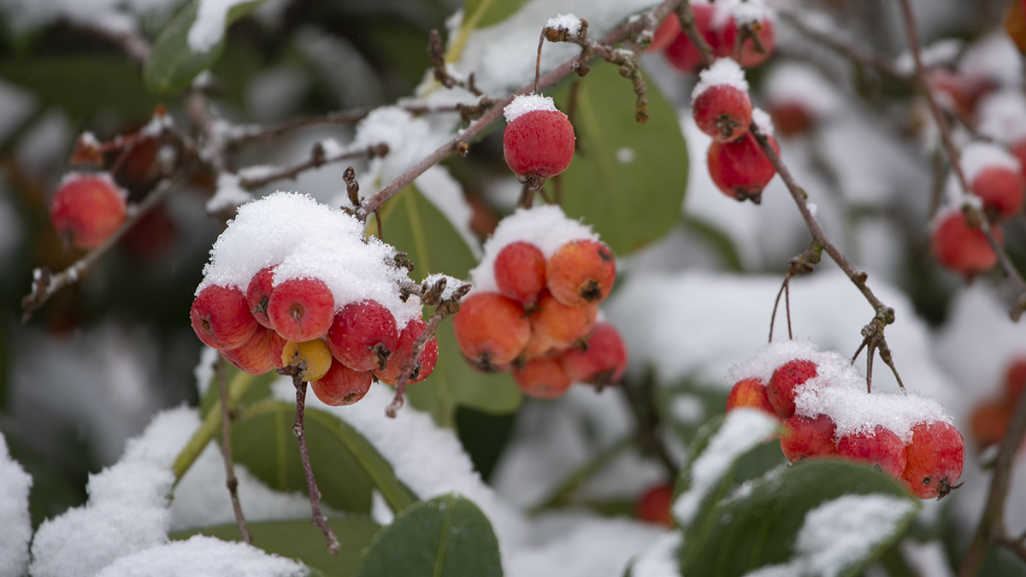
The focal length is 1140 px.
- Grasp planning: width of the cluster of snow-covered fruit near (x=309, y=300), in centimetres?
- 3.6 cm.
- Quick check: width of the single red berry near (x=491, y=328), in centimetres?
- 1.3 cm.
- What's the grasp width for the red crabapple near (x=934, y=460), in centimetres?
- 1.2 cm.
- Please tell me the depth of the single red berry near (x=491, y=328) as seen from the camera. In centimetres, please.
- 20.2 cm.
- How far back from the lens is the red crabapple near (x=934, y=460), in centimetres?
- 17.1 cm.
